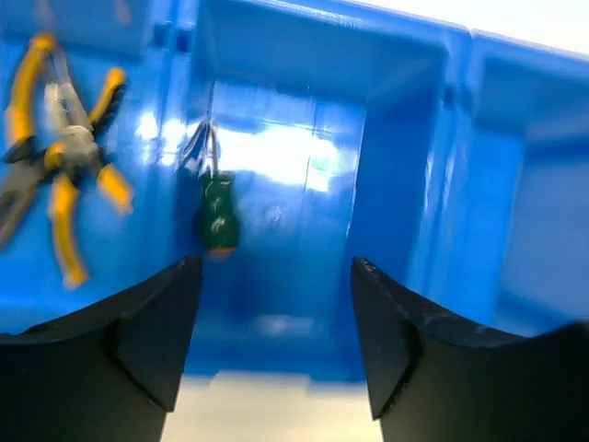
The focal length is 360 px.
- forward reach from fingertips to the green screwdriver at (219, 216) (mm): 88
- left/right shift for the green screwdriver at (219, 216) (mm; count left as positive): +44
